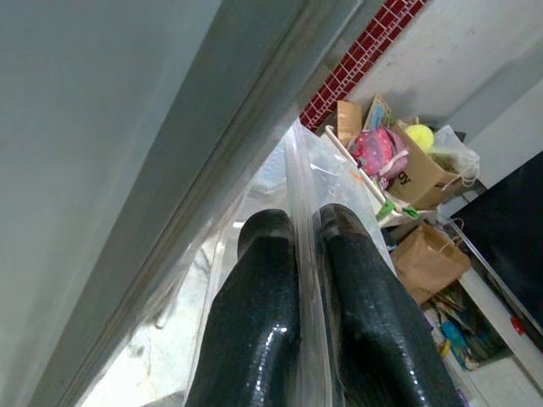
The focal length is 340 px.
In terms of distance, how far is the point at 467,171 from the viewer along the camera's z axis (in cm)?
119.1

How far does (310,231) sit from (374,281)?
2.8cm

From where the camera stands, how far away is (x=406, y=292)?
0.218ft

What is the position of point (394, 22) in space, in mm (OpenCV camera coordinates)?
(409, -586, 1125)

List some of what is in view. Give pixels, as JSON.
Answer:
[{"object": "thin clear plastic sheet", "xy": [298, 162]}]

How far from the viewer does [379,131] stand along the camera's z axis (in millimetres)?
1226

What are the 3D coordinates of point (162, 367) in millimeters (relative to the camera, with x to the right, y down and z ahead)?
(-260, 405, 827)

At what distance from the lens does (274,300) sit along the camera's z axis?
2.42 inches

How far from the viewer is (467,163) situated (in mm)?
1185

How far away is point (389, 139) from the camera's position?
1.208 meters

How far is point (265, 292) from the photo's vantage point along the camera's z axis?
6.2cm

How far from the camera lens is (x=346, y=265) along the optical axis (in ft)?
0.225
